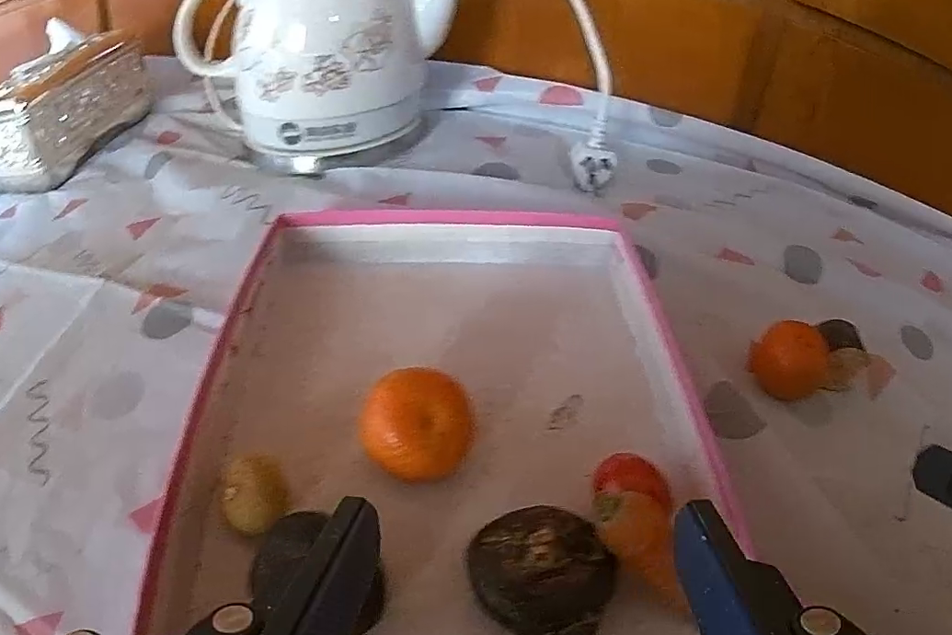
From the camera's view, to catch the small tomato seen at (x=628, y=479) before it topples sideways into the white kettle, put the support on its right or left side? Left
Scanning the photo from top to bottom, which of the dark round fruit seen at (x=541, y=578) or the white kettle would you reach first? The white kettle
Moving rightward in the image from the small tomato seen at (x=628, y=479), is the gripper heading away from or toward the white kettle? Away from
Would a gripper starting at the right edge of the image have more or less risk of hitting the pink-rimmed tray seen at (x=315, y=359) than one at the left edge? Less
